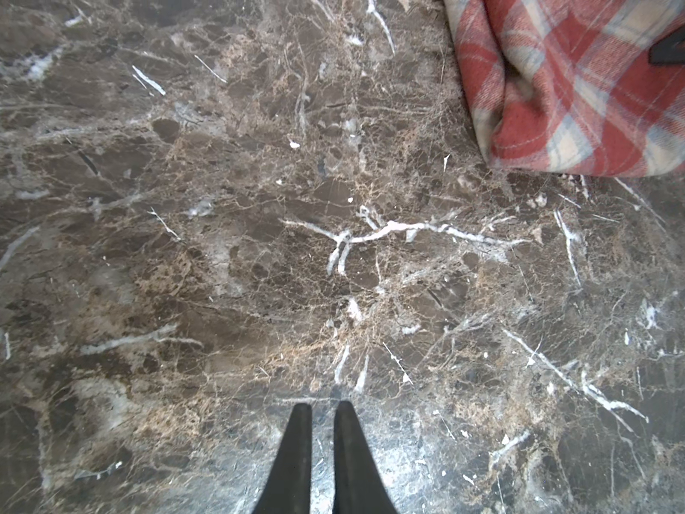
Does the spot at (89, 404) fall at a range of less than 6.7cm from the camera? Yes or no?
no
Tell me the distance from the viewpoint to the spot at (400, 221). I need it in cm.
Estimated at 23.3cm.
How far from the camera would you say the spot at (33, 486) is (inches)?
I'd say 5.1in.
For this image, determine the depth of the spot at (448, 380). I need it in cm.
About 22.0cm from the camera.
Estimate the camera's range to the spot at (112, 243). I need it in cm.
Its depth is about 16.0cm.
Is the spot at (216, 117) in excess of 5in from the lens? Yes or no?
yes
